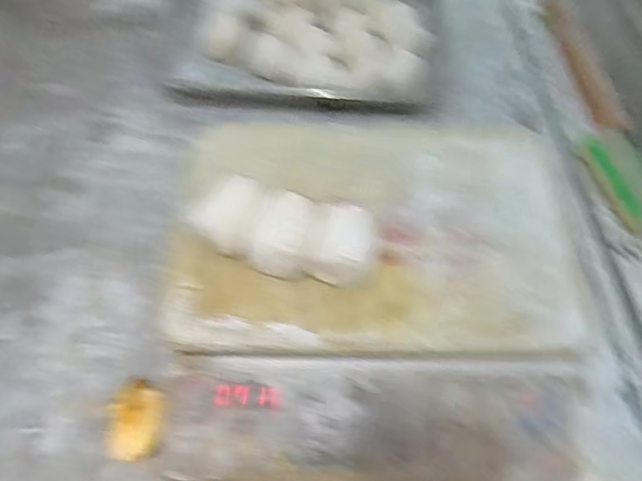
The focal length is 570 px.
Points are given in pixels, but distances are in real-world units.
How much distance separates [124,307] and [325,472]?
250mm

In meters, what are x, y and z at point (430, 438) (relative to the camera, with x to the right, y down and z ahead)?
(0.085, 0.154, 0.441)

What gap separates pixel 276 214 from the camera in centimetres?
44.3

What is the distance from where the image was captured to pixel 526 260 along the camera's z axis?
449mm

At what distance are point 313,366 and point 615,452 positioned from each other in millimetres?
278

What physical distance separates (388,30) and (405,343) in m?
0.475

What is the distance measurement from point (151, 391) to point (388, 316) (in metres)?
0.199

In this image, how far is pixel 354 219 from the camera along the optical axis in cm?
43.8

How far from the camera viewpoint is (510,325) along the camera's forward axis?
16.76 inches

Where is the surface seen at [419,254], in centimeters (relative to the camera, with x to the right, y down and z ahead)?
(8.1, 1.2, 46.4)

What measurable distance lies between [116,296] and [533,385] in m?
0.388

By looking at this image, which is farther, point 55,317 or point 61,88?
point 61,88

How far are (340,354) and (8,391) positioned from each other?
0.299 m

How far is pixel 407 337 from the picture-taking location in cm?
43.1

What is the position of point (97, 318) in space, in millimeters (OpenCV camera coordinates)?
(-211, 74, 551)

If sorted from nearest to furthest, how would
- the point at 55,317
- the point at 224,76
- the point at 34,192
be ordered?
the point at 55,317, the point at 34,192, the point at 224,76

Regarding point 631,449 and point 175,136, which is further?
point 175,136

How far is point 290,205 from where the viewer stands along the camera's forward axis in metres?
0.444

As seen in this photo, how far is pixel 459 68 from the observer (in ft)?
2.489

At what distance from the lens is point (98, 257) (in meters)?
0.596

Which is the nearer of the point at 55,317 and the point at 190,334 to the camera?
the point at 190,334

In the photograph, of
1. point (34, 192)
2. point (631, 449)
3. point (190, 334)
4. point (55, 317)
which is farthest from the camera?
point (34, 192)

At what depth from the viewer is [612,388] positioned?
51.2cm
